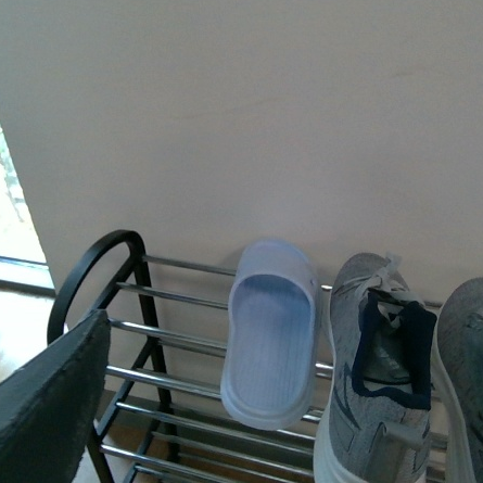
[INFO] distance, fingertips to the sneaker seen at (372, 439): 21.1 cm
